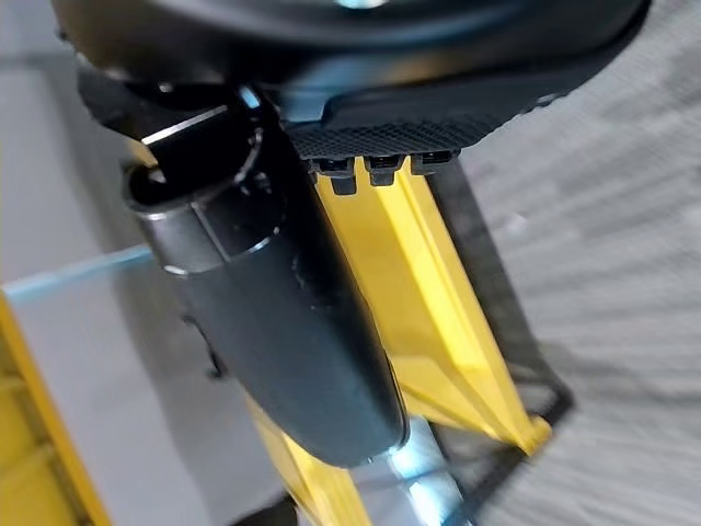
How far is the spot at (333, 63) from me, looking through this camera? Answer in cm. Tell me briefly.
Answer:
That's 4.9 cm.
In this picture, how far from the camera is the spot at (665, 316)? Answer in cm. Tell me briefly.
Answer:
The depth is 57.6 cm.
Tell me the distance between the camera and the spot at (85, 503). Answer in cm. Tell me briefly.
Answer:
Looks like 60.9 cm.
